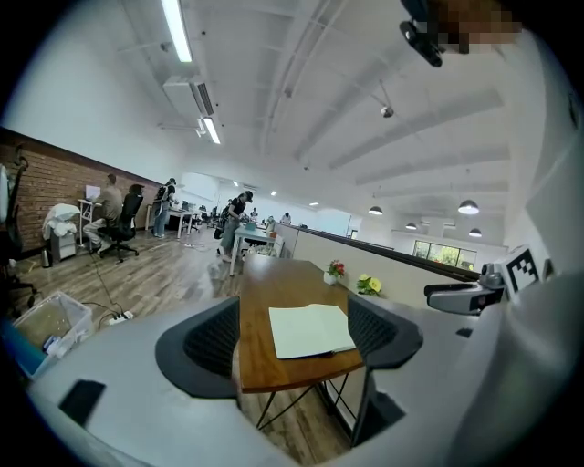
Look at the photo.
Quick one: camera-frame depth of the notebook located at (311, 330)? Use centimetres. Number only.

35.2

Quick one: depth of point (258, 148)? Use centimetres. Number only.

437.0

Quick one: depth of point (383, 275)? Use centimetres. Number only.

56.5

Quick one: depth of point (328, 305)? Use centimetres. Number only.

53.9

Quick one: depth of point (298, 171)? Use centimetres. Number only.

490.1

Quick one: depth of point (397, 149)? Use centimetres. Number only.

279.1

